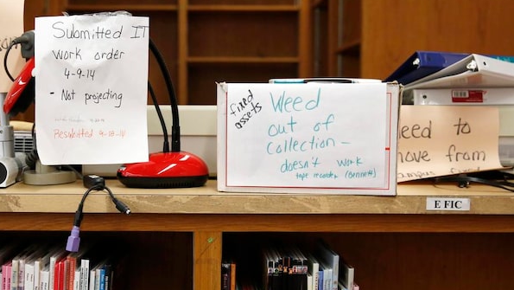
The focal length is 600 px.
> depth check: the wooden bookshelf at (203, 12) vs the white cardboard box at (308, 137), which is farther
wooden bookshelf
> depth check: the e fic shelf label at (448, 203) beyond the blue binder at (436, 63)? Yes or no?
no
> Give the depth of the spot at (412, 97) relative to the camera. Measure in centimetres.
126
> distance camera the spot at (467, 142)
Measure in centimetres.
120
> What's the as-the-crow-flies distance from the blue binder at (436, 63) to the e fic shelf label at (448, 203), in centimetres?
32
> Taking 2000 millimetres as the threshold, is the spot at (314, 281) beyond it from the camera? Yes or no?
no
